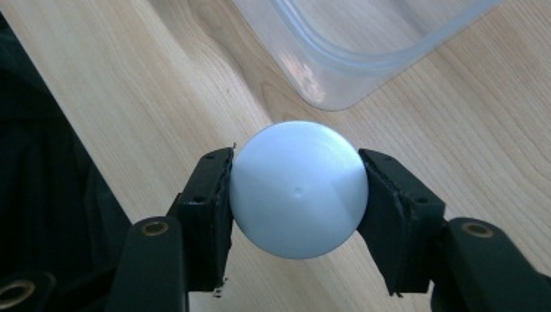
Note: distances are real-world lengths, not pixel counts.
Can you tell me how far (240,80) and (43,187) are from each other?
0.215 meters

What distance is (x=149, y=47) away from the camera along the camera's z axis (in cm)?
23.5

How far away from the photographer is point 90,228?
31.3cm

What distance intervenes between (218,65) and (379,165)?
17.4cm

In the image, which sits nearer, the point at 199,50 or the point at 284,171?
the point at 284,171

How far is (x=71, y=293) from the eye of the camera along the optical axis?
0.196 ft

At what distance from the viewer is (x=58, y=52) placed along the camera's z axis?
237 millimetres

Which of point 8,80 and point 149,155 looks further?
point 8,80

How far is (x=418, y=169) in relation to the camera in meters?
0.222

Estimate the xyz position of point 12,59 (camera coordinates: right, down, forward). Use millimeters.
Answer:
(-284, -104, 334)

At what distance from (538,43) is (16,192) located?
1.400ft

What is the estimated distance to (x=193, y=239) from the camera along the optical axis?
0.238 feet

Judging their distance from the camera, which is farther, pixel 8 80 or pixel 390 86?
pixel 8 80

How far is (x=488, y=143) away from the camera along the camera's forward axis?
8.75 inches

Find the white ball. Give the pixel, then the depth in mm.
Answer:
[297, 190], 85 mm

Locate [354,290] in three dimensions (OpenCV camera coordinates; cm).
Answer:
(5.3, 9.0, 21.6)

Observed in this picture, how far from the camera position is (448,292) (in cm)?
6.7

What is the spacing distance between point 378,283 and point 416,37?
17.4 centimetres

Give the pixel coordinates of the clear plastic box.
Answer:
[368, 58]
